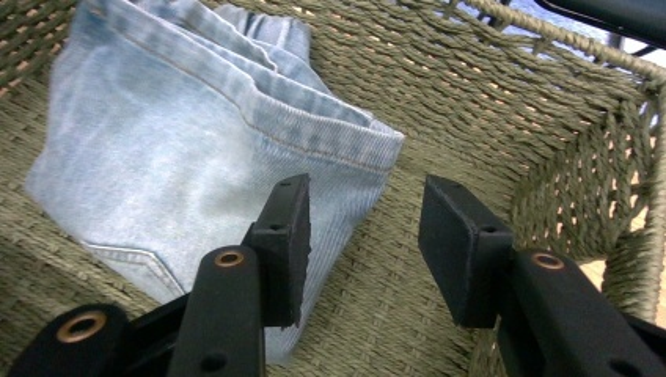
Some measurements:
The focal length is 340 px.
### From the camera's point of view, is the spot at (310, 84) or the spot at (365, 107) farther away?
the spot at (365, 107)

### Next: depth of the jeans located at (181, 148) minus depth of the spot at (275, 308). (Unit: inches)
around 4.1 inches

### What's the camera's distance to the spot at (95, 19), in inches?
around 7.1 inches

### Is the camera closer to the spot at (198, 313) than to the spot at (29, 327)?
yes

